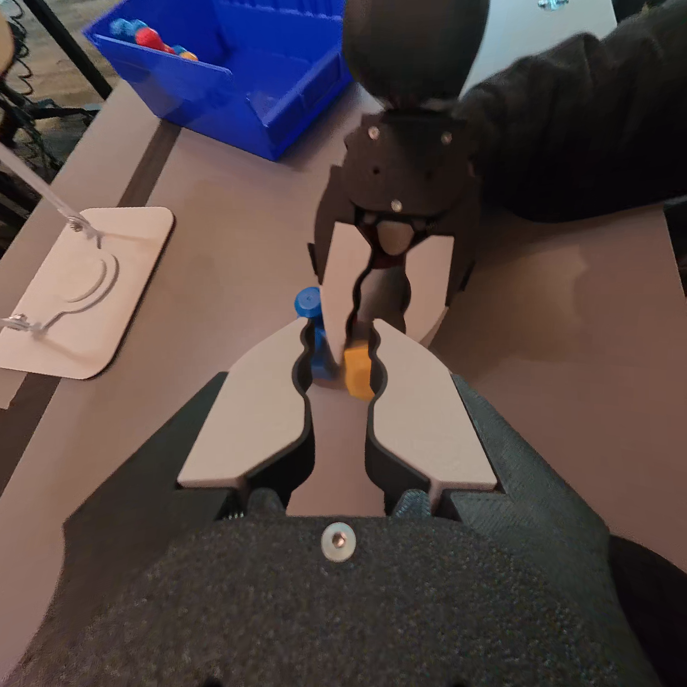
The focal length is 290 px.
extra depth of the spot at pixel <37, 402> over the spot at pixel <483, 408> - 8.5 inches.
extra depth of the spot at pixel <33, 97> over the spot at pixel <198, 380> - 73.7 inches.
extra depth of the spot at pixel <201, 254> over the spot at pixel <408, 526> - 11.1 inches.
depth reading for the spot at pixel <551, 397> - 8.6 inches.
